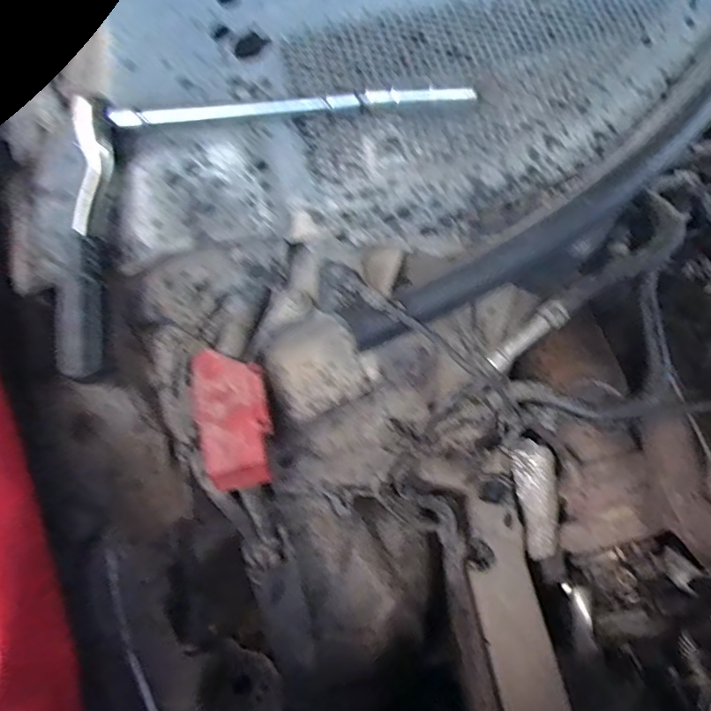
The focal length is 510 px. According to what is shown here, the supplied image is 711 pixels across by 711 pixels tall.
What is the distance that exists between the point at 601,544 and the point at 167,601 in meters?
0.458

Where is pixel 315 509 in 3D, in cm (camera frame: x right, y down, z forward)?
(-3.1, 11.8, 39.3)

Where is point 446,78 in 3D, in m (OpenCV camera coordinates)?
(0.065, -0.198, 0.366)

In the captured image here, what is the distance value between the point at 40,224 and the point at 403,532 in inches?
15.28

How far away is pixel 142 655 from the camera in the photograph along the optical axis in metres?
0.293

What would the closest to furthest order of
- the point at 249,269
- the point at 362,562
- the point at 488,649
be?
1. the point at 249,269
2. the point at 362,562
3. the point at 488,649

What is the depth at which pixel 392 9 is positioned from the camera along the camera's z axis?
0.389 m

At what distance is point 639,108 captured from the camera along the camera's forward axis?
370mm

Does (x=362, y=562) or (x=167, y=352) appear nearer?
(x=167, y=352)

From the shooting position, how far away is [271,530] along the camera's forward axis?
351 millimetres

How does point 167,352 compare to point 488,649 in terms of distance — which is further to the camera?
point 488,649

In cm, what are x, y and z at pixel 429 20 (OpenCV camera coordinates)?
(5.5, -25.2, 38.5)

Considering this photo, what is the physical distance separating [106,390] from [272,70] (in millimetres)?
253

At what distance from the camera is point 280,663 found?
0.360 m

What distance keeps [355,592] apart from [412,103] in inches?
14.96

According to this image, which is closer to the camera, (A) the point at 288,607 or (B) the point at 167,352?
(B) the point at 167,352

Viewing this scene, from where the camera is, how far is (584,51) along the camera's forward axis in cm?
37.9

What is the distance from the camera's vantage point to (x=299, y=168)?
0.346 m

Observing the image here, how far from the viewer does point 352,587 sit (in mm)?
426

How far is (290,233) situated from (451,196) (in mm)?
112

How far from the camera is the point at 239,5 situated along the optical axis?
0.396 m

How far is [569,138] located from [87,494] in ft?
1.275

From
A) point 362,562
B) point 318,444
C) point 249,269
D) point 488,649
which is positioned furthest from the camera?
point 488,649
